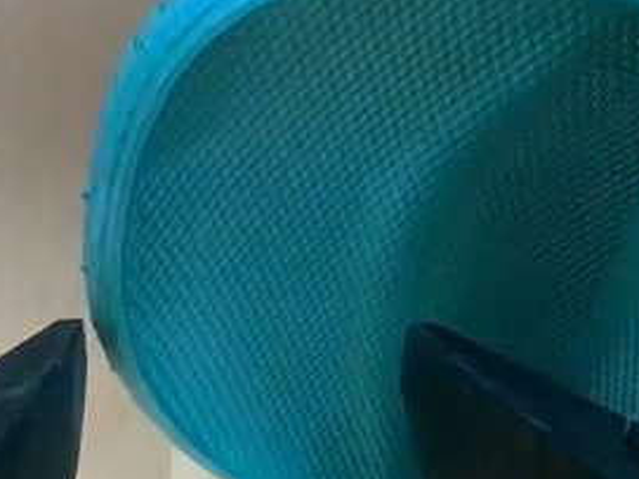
<question>Is the footbed near (x=364, y=263) located more distant from the camera compared to point (x=60, y=265)? (Y/N)</question>
<answer>N</answer>
<question>Between point (x=104, y=390) and point (x=460, y=284), which is at greater depth? Use a full sentence.</question>
<answer>Ranking point (x=104, y=390) and point (x=460, y=284) by depth, the farther comes out as point (x=104, y=390).</answer>
<question>Tell me the distance from the camera to point (x=536, y=86). Use a full sentence.</question>
<answer>By my estimate, point (x=536, y=86) is 10.3 cm from the camera.</answer>
<question>If you measured straight from point (x=104, y=390) to the footbed near (x=364, y=263) with a ruler, what would you get? Use a full sentence.</question>
<answer>The distance from point (x=104, y=390) to the footbed near (x=364, y=263) is 6.5 cm.</answer>
<question>How far does point (x=621, y=407) lie from the point of view of this shot? Use a full sentence.</question>
<answer>The range from the camera to point (x=621, y=407) is 10.6 cm.</answer>
<question>How far into the scene is point (x=597, y=156), counting from the camera? Use a full sentence.</question>
<answer>The camera is separated from point (x=597, y=156) by 10.3 cm.</answer>
